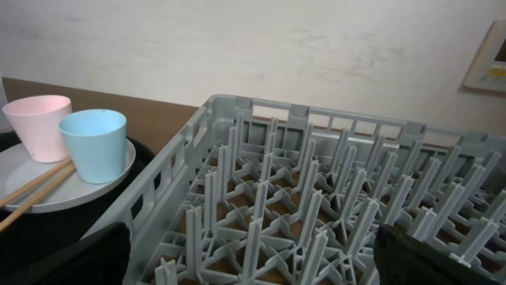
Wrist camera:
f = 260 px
Ignoring sideways offset, the pink cup seen at (41, 129) is ahead of the fingertips along the gripper's pointing direction by 0.251 m.
Measured sideways from the fingers, the position of the pale plate seen at (76, 192) is 0.233 m left.
The pale plate seen at (76, 192) lies ahead of the gripper tips, along the gripper axis, by 0.205 m.
With respect to the fingers, the pink cup seen at (41, 129) is located on the left.
